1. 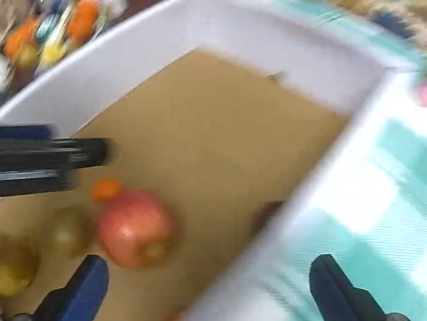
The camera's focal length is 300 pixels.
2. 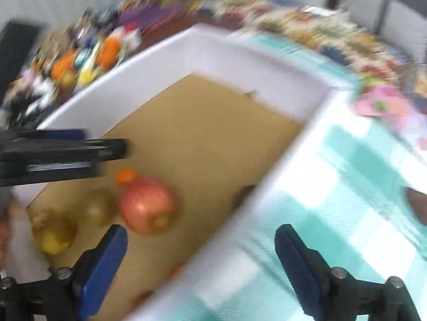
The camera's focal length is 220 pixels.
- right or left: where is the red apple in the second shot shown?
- left
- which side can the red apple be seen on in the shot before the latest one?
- left
